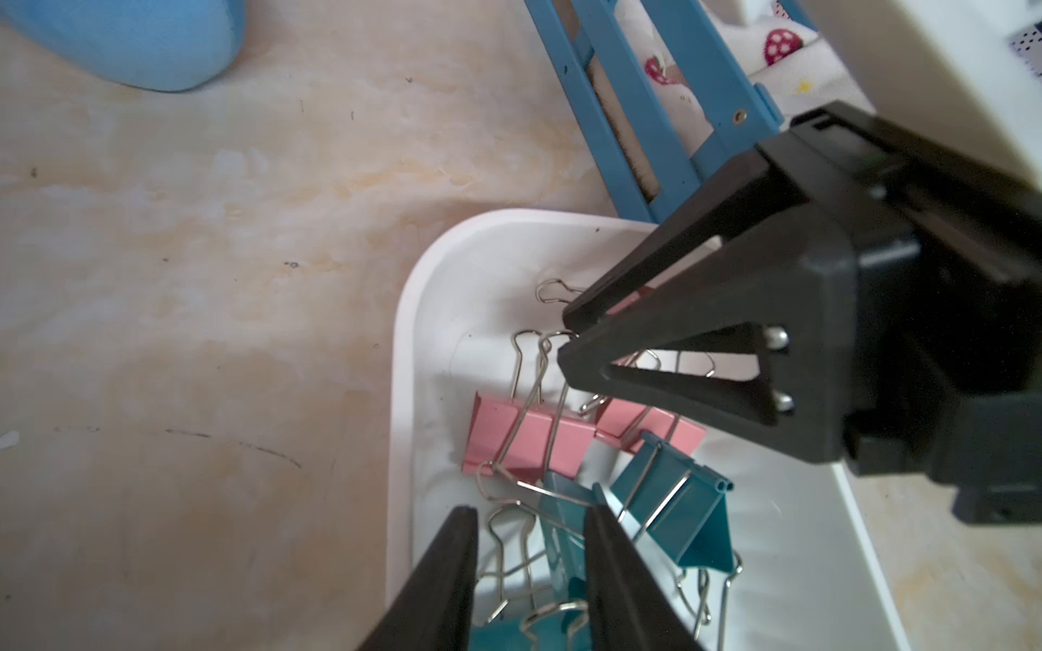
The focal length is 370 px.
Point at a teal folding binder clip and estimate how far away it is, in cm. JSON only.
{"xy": [671, 491], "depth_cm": 14.2}
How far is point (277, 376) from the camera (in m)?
0.150
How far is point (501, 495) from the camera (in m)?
0.157
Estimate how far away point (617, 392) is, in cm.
12.3
